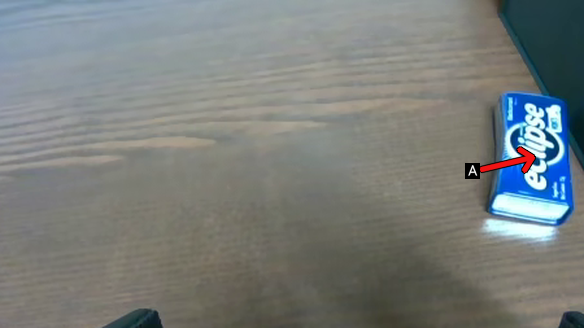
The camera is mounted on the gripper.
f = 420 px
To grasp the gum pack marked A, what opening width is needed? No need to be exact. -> 4 cm.
